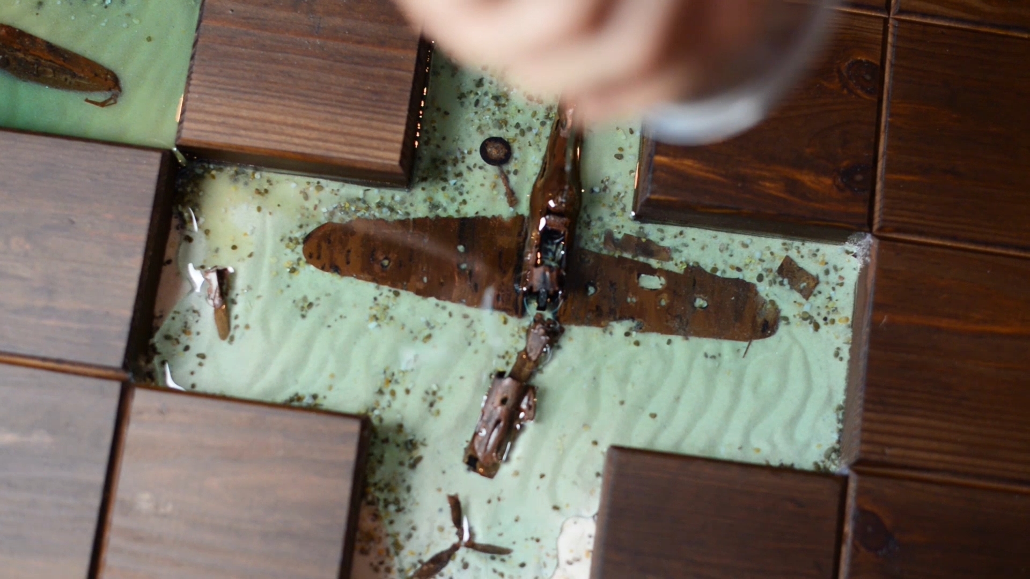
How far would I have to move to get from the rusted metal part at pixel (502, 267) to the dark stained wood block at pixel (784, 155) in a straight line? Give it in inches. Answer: Just about 3.9 in.
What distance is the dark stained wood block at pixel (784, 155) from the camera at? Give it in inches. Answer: Looks like 14.2 in.
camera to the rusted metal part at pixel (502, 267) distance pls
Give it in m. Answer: Around 0.367 m.
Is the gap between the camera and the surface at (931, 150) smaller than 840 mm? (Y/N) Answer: Y
